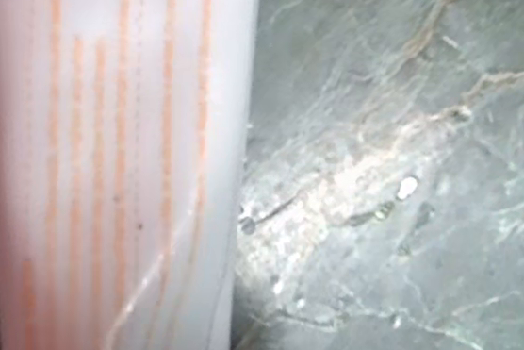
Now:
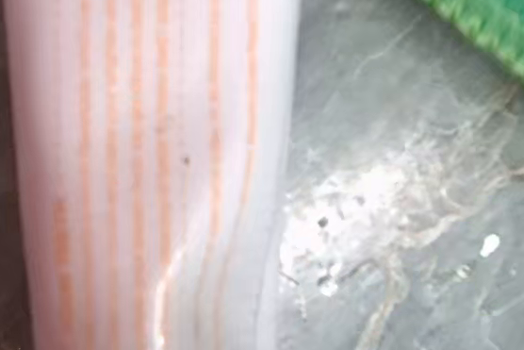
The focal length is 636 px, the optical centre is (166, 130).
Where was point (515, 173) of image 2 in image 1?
[430, 118]
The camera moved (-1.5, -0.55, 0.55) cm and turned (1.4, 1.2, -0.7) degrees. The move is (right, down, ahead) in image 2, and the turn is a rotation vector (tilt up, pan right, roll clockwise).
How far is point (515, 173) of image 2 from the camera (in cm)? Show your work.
Same point in image 1: (430, 118)
Lens distortion: small
With the camera's turn undone = (430, 118) rotated by (-1.4, -1.2, 0.7) degrees = (415, 137)
Parallax in x = 415 - 515 = -100 px
Pixels from centre = 415 - 166 = 249 px
Depth = (focal length * move right - pixels from centre * move ahead) / parallax = (636 * (-1.5) - 249 * 0.55) / (-100) = (-954 - 136.95) / (-100) = -1090.95 / (-100) = 10.9 cm
